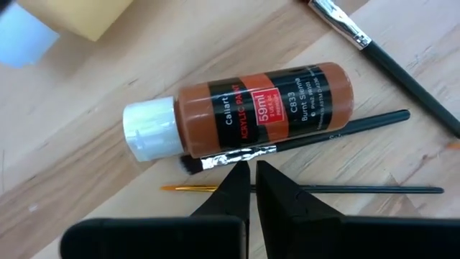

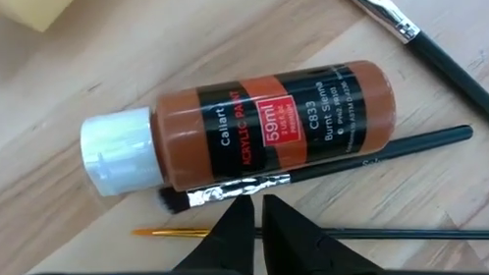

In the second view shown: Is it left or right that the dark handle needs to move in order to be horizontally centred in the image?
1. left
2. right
1

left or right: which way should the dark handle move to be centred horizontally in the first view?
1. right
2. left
2

